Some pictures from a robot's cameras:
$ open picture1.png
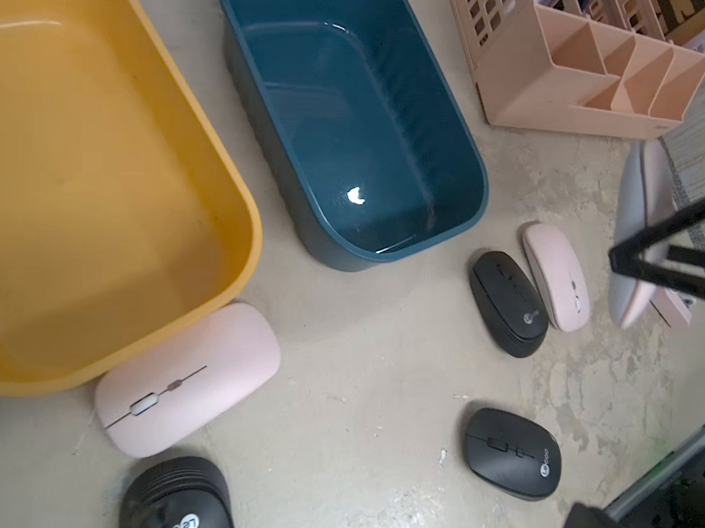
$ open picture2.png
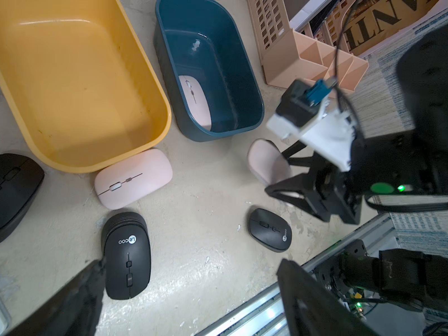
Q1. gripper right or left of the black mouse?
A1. right

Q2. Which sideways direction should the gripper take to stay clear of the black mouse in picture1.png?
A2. left

